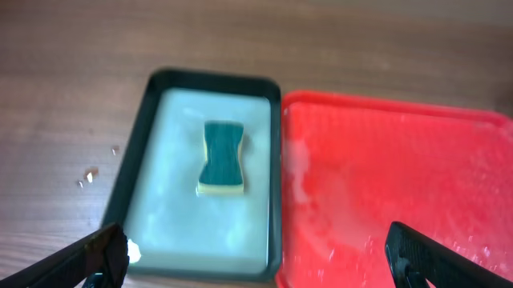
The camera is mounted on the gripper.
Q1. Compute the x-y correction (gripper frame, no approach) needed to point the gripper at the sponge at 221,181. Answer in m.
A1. 0.041 m left / 0.101 m down.

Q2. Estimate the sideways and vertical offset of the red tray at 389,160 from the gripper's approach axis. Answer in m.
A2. 0.194 m right / 0.115 m down.

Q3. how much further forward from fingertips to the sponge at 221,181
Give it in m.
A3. About 0.185 m.

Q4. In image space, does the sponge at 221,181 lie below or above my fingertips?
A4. Above.

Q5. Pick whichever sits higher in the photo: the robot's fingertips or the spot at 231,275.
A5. The robot's fingertips.

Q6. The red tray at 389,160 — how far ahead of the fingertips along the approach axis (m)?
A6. About 0.261 m.

